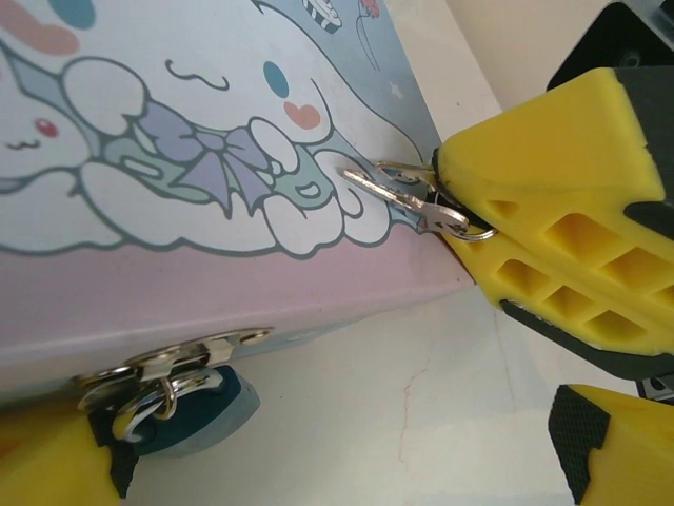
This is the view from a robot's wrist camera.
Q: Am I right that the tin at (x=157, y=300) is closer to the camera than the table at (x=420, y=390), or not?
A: yes
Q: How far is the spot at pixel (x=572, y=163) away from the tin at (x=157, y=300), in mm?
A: about 73 mm
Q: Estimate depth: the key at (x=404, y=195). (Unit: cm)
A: about 8.9 cm
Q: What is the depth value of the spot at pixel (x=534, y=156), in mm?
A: about 80 mm
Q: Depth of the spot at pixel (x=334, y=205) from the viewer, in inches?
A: about 3.1 in
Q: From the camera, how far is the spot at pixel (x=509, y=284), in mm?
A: about 96 mm
